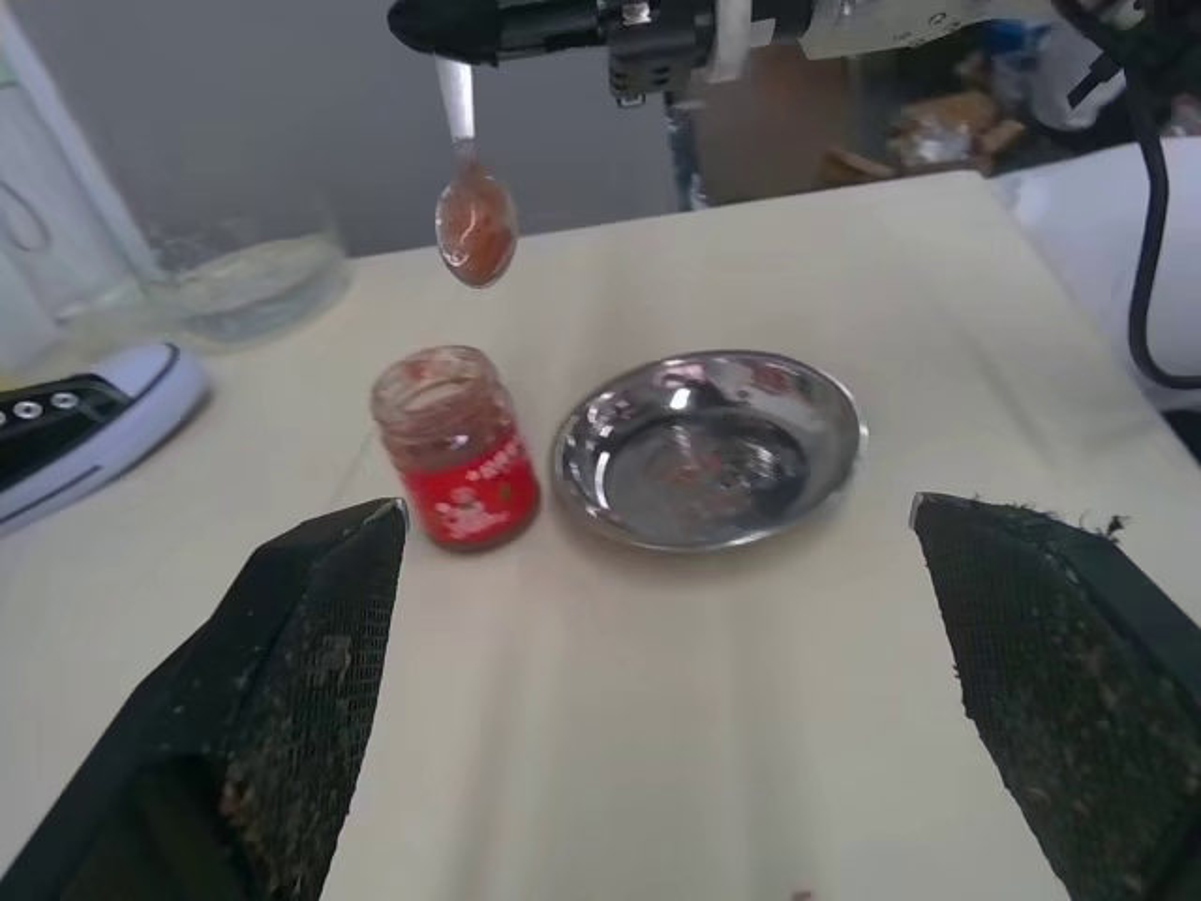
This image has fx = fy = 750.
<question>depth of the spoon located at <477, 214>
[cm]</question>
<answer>25.0 cm</answer>
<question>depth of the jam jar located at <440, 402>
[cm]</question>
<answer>29.8 cm</answer>
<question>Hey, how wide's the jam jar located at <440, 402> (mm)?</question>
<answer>52 mm</answer>
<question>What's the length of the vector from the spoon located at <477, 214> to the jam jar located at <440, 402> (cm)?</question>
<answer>8.0 cm</answer>
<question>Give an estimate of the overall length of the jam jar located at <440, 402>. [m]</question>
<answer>0.091 m</answer>
